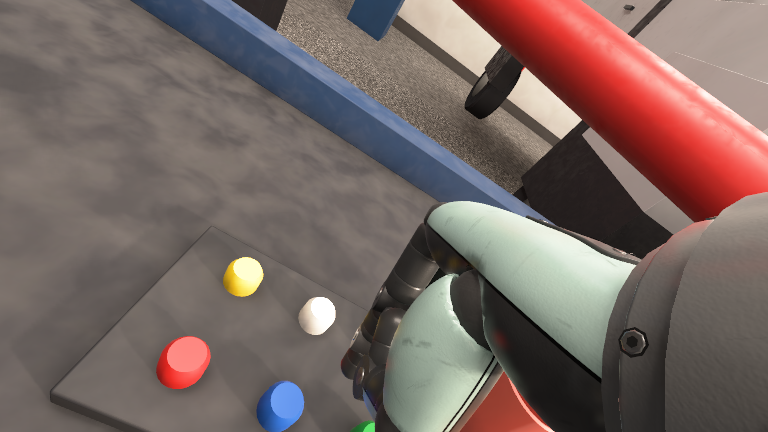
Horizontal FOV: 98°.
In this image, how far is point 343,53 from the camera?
11.346ft

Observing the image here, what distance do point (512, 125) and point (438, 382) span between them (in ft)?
20.524

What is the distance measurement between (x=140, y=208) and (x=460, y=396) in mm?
289

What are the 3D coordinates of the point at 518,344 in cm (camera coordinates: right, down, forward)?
(2.7, 2.5, 6.7)

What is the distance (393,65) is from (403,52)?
0.932 meters

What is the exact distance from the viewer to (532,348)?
64mm

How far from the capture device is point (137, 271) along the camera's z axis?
23.9 centimetres

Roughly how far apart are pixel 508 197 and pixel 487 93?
3.116 metres

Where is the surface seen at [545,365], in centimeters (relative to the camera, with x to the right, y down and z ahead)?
(2.9, 2.7, 6.1)

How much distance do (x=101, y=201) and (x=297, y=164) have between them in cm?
20.2

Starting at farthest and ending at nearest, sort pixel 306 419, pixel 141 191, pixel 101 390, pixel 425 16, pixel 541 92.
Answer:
pixel 541 92 → pixel 425 16 → pixel 141 191 → pixel 306 419 → pixel 101 390

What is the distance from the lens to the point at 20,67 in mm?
297

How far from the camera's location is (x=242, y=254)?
0.275 m

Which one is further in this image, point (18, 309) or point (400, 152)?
point (400, 152)

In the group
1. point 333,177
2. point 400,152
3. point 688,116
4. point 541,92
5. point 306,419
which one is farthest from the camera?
point 541,92

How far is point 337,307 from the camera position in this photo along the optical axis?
292mm

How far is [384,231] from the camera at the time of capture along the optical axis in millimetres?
425

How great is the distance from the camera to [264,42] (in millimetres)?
459

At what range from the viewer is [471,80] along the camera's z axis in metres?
6.089

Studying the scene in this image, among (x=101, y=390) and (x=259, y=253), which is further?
(x=259, y=253)

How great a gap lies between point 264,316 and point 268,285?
27mm

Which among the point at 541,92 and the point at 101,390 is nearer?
the point at 101,390

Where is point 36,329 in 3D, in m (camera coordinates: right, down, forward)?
(-0.197, 0.064, 0.191)
